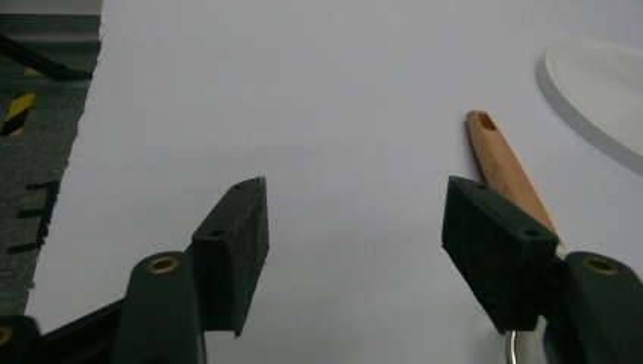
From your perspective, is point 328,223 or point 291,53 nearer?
point 328,223

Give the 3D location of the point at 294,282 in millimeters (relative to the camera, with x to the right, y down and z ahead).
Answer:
(-12, 46, 151)

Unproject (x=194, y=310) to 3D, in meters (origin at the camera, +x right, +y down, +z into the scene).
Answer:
(-0.021, 0.021, 0.054)

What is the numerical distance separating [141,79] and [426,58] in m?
0.230

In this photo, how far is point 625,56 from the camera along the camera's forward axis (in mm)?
340

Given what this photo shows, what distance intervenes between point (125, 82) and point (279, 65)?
0.108 m

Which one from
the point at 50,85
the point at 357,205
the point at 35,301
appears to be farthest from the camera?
the point at 50,85

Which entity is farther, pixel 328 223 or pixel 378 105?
pixel 378 105

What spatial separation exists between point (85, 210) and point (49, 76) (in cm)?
142.5

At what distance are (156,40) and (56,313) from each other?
0.206 m

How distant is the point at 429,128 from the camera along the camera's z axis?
0.232 meters

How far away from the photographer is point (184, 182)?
17.6cm

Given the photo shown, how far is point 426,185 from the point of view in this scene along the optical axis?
198mm

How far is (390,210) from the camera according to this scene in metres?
0.183

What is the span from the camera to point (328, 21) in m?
0.308

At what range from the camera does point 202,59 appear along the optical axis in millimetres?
245

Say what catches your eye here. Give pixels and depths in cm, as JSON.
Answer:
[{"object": "handle", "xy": [505, 169], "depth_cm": 18.6}]

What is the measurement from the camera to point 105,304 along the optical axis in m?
0.134
